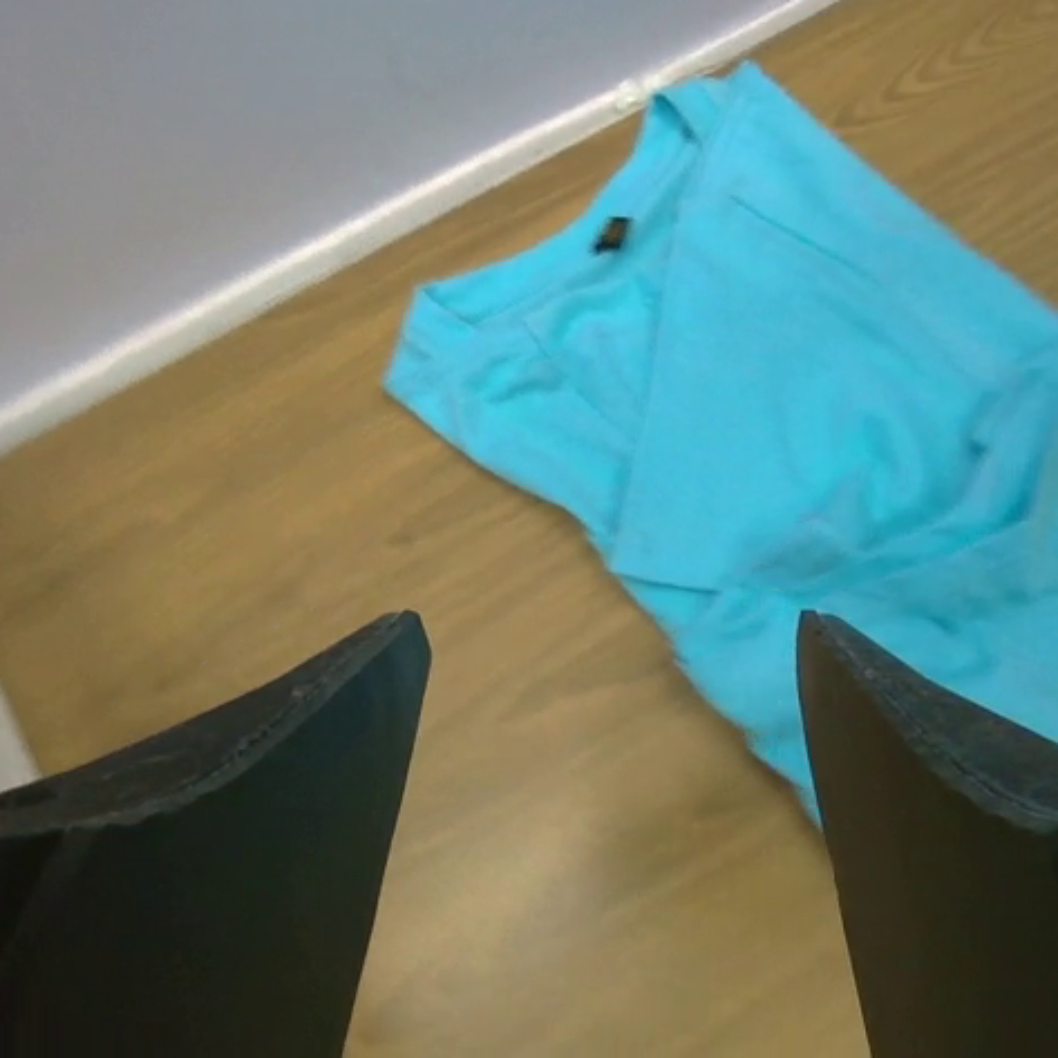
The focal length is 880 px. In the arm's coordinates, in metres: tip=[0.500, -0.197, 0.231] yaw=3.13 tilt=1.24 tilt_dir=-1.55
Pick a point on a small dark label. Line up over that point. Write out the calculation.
Small dark label: pixel (616, 231)
Going straight down, the gripper lands at: (686, 757)
Offset right in the picture ≈ -0.026 m
Offset up in the picture ≈ 0.240 m
Picture right, in the arm's axes = (cos(yaw), sin(yaw)) = (cos(3.13), sin(3.13)) = (-1.000, 0.012)
Picture up, in the arm's axes = (-sin(yaw), cos(yaw)) = (-0.012, -1.000)
Move = offset right × picture right + offset up × picture up = -0.026 × (-1.000, 0.012) + 0.240 × (-0.012, -1.000) = (0.023, -0.240) m
Target = tip + move = (0.500, -0.197) + (0.023, -0.240) = (0.523, -0.437) m
Length of the move = √(0.023² + (-0.240)²) = 0.241 m
Lined up already (within 0.02 m)? 0.241 ≥ 0.02, so no
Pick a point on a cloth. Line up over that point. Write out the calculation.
Cloth: pixel (788, 399)
Going straight down, the gripper lands at: (686, 757)
Offset right in the picture ≈ 0.049 m
Offset up in the picture ≈ 0.154 m
Picture right, in the arm's axes = (cos(yaw), sin(yaw)) = (cos(3.13), sin(3.13)) = (-1.000, 0.012)
Picture up, in the arm's axes = (-sin(yaw), cos(yaw)) = (-0.012, -1.000)
Move = offset right × picture right + offset up × picture up = 0.049 × (-1.000, 0.012) + 0.154 × (-0.012, -1.000) = (-0.051, -0.153) m
Target = tip + move = (0.500, -0.197) + (-0.051, -0.153) = (0.449, -0.350) m
Length of the move = √((-0.051)² + (-0.153)²) = 0.161 m
Lined up already (within 0.02 m)? 0.161 ≥ 0.02, so no
